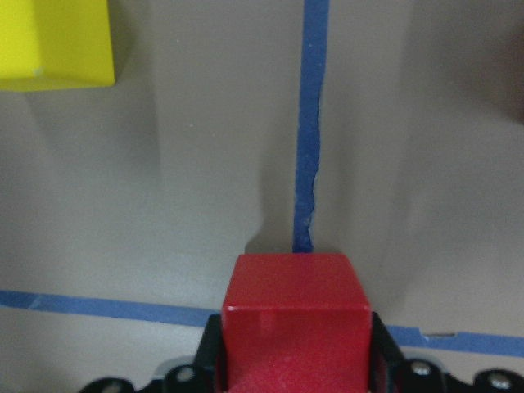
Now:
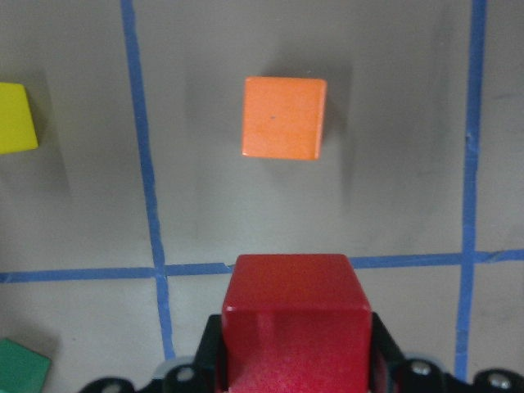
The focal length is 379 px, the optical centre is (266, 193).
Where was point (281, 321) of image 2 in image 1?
moved
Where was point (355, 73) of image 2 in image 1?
out of view
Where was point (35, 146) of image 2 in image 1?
[111, 83]
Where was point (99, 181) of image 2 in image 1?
[215, 158]
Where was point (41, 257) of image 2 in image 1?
[93, 276]
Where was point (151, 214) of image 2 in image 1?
[300, 227]
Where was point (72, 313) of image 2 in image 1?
[132, 372]
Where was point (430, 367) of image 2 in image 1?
on the gripper
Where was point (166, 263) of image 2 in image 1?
hidden
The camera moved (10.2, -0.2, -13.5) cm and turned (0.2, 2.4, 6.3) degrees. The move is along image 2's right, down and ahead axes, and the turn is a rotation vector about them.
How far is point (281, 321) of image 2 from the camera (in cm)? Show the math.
In image 1: it moved, so can't triangulate
Estimated depth: about 12.7 cm
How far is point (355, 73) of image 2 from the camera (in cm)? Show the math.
In image 1: out of view, so can't triangulate
Estimated depth: about 26.9 cm
